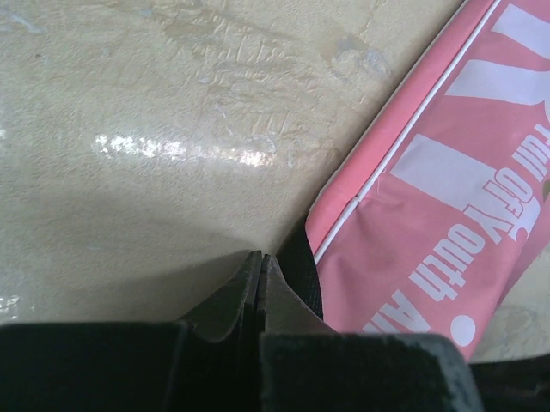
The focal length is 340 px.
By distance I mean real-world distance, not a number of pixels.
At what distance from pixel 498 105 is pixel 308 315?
0.650 ft

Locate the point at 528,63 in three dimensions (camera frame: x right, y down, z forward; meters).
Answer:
(0.164, -0.096, 0.220)

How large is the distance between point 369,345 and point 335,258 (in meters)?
0.132

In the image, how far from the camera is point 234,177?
144 millimetres

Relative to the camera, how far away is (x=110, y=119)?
0.118 meters

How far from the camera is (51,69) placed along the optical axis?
0.354 ft

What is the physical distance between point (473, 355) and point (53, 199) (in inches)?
11.75

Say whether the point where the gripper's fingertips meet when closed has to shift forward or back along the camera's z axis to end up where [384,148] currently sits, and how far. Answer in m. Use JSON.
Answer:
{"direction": "forward", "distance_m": 0.031}

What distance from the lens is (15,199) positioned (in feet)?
0.345

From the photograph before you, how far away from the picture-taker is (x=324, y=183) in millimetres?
171

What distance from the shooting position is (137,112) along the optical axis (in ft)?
0.401

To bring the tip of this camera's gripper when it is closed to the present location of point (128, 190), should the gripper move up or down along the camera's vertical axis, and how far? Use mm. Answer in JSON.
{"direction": "up", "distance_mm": 31}

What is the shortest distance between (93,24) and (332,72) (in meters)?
0.106

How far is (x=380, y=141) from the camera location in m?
0.178

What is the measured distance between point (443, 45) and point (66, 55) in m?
0.197

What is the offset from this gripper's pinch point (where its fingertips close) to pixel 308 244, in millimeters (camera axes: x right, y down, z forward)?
(21, -8, 8)

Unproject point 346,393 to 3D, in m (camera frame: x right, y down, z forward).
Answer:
(0.006, 0.017, 0.030)

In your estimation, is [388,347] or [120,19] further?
[120,19]

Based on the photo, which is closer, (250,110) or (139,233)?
(139,233)

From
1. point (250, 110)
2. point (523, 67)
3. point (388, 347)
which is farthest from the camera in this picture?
point (523, 67)

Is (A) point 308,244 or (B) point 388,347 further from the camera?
(A) point 308,244

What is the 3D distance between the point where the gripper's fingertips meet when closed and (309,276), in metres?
0.022

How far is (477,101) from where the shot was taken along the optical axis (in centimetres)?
20.2

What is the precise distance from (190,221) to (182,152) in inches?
1.10

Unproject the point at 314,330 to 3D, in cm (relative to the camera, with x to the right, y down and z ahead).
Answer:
(0.7, 2.7, 7.4)

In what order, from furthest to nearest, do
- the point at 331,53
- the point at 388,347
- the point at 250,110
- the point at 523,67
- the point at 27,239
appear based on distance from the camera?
the point at 523,67 > the point at 331,53 > the point at 250,110 > the point at 27,239 > the point at 388,347

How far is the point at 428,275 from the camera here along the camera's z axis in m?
0.164
